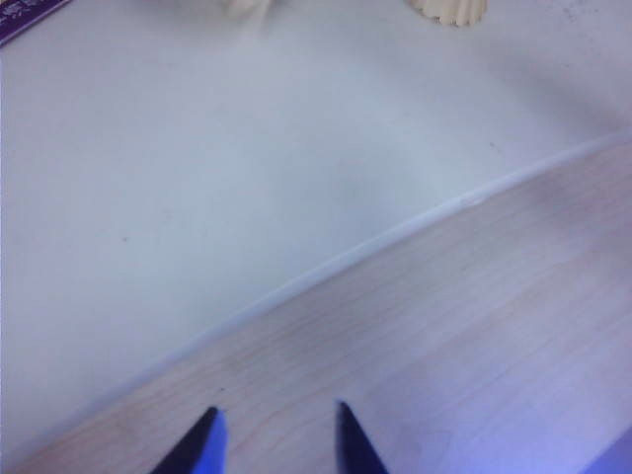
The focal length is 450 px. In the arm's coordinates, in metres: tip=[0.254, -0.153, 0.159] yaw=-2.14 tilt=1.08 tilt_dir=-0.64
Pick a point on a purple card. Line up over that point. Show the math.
Purple card: pixel (14, 25)
Spot straight below the gripper: (266, 467)
Error right in the image ≈ -0.163 m
Error up in the image ≈ 0.216 m
Image right, in the arm's axes = (cos(yaw), sin(yaw)) = (cos(-2.14), sin(-2.14)) = (-0.539, -0.842)
Image up, in the arm's axes = (-sin(yaw), cos(yaw)) = (0.842, -0.539)
Move = error right × image right + error up × image up = -0.163 × (-0.539, -0.842) + 0.216 × (0.842, -0.539) = (0.270, 0.021) m
New position = tip + move = (0.254, -0.153) + (0.270, 0.021) = (0.524, -0.132) m
Distance to move = √(0.270² + 0.021²) = 0.271 m
Lined up before moving (within 0.02 m)? 0.271 ≥ 0.02, so no
